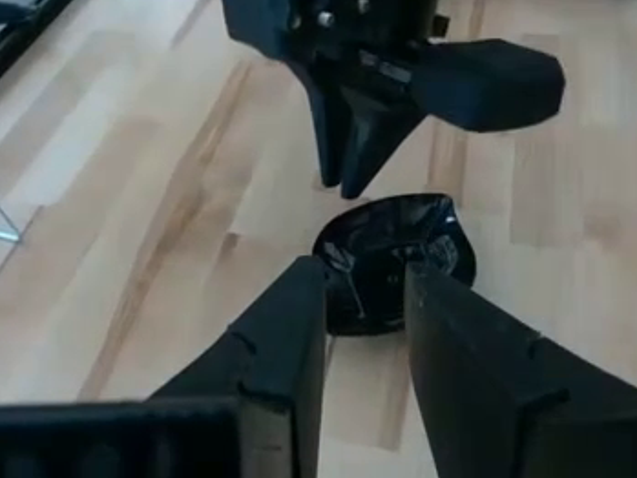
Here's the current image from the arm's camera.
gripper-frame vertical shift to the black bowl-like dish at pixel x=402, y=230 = 73 millimeters down
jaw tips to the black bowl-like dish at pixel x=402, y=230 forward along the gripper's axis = 183 millimeters
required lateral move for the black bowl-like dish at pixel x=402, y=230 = right
